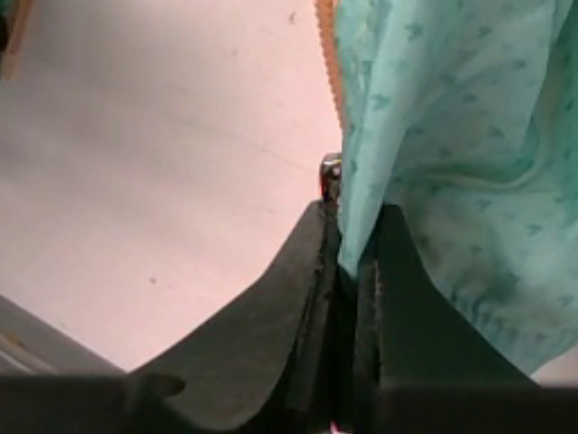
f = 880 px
The camera's distance to the surface at x=262, y=347 comes out to 8.9 centimeters.
From the surface at x=306, y=75 to the surface at x=109, y=270 it is 10.6 centimeters.
Given the surface at x=495, y=293 and the surface at x=95, y=21, the farther one from the lens is the surface at x=95, y=21.
The vector from the surface at x=262, y=347 to the surface at x=28, y=48 has a length of 25.9 centimeters.
